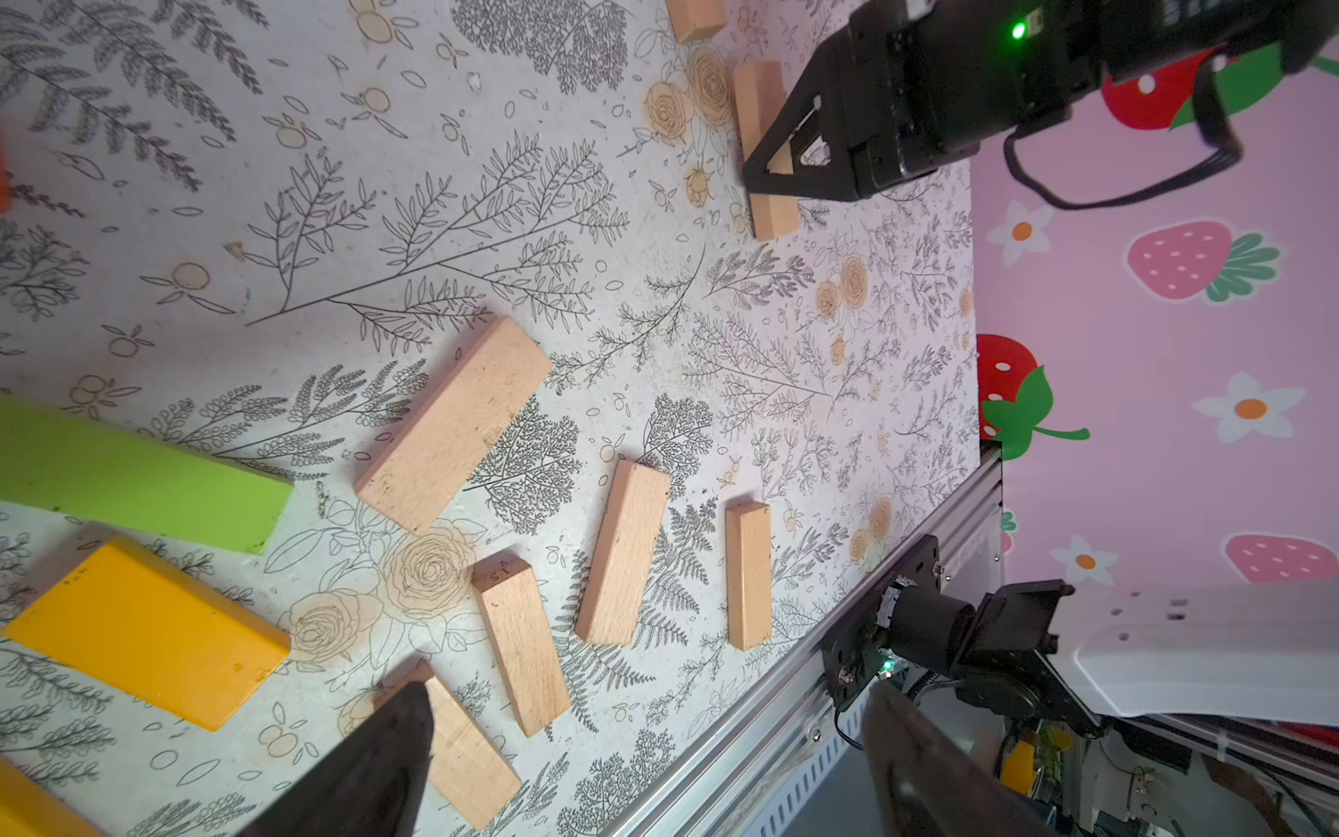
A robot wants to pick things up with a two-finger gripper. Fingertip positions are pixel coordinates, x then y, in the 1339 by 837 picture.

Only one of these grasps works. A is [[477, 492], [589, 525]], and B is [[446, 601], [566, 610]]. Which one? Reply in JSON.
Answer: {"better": "B", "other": "misses"}

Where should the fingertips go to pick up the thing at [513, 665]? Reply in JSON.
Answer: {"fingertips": [[470, 674], [563, 617]]}

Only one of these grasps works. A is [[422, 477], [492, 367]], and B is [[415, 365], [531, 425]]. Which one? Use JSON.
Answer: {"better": "B", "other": "too_narrow"}

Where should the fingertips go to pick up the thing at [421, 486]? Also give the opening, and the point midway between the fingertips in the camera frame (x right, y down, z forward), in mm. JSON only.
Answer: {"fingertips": [[405, 377], [505, 459]], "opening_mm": 52, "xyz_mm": [-82, -5, 199]}

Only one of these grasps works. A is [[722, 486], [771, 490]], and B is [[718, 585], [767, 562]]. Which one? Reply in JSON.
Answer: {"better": "B", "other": "slips"}

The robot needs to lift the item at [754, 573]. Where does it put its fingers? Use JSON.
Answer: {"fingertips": [[711, 608], [774, 545]]}

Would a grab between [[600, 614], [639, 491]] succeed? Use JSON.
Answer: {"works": false, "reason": "too_narrow"}

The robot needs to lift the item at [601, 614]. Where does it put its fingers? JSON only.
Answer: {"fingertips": [[581, 542], [656, 555]]}

